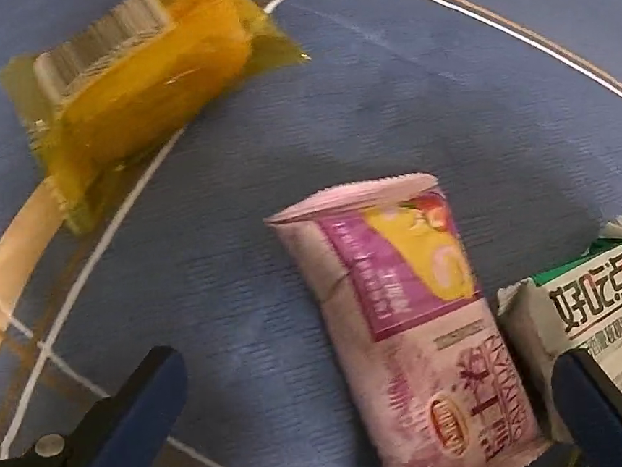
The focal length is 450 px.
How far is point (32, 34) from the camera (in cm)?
16.8
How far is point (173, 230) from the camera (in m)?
0.145
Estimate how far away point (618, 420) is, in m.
0.074
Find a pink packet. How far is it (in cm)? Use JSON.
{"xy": [419, 350], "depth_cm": 10.8}
